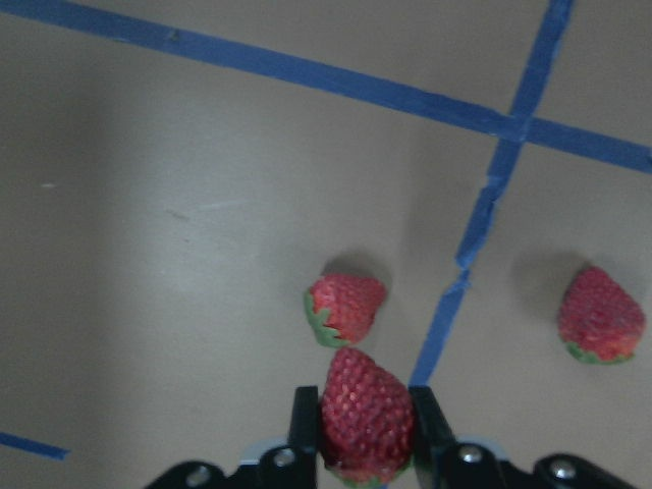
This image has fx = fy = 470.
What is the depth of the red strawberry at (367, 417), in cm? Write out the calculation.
Physical size ≈ 2.5 cm
Opposite edges: (322, 417), (413, 417)
Apparent size = 413 − 322 = 91 px
Distance = focal length × physical size / apparent size = 470 × 2.5 / 91 = 12.9 cm
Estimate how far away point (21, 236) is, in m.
0.22
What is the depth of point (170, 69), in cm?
18.7
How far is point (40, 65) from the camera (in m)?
0.19
